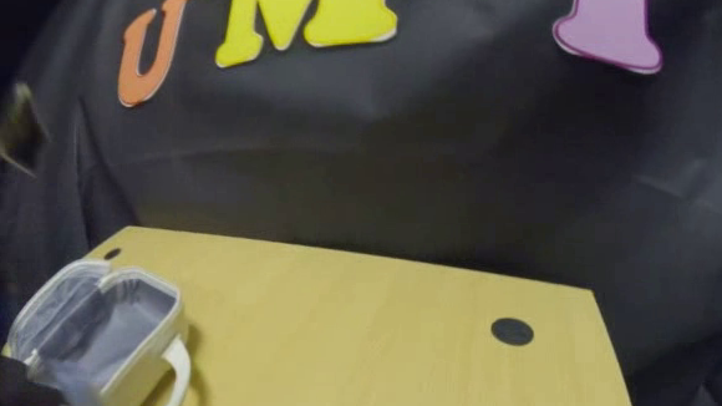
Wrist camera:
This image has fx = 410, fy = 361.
**What's the straight distance from the suitcase at column 106, row 324 over to the wooden table at column 385, row 380?**
37.7cm.

**In this picture, how far from the camera is the suitcase at column 106, row 324?**
44.6cm.

**Depth reading at pixel column 601, row 197?**
56.4cm.

**Is the distance from the camera to pixel column 171, row 369 smaller than the distance from the camera to pixel column 249, row 192?**
Yes.

**From this vantage point, how far off is the wooden table at column 385, row 380?**
38.7cm.

